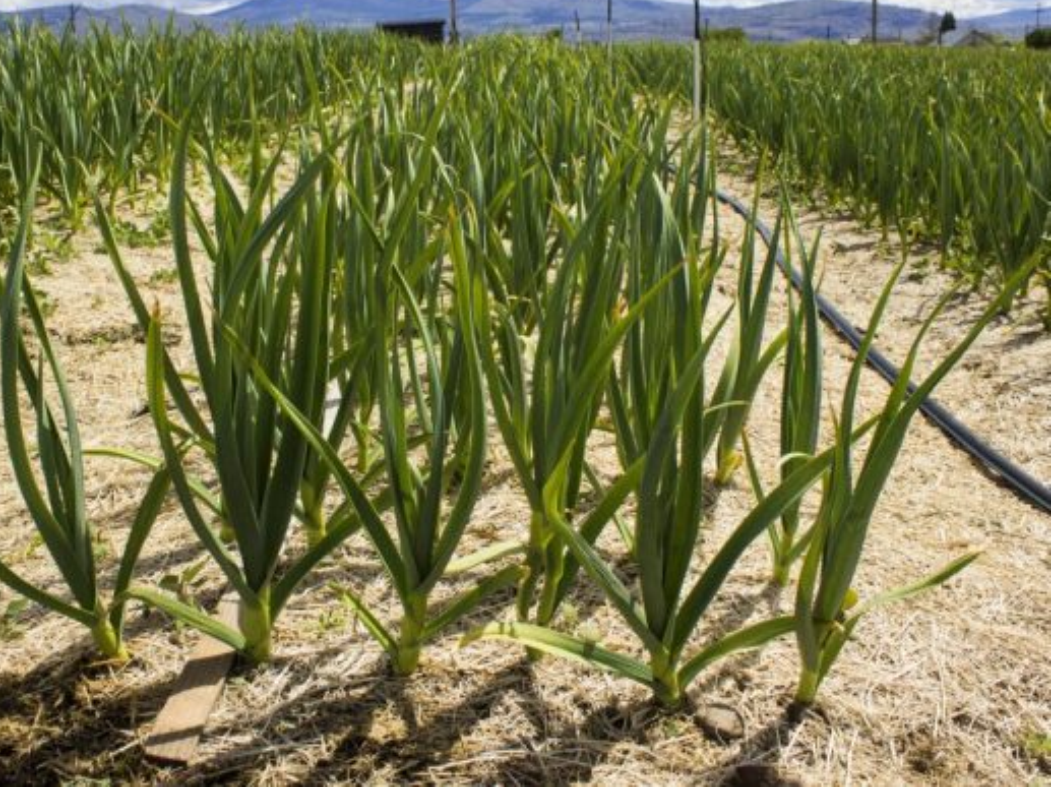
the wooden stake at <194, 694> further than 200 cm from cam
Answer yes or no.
No.
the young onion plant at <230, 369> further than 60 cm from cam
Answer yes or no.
Yes.
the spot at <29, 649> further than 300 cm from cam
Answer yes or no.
No.
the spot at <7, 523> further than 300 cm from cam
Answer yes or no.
No.
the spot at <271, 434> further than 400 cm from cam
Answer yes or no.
No.
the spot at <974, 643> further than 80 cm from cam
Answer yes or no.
Yes.
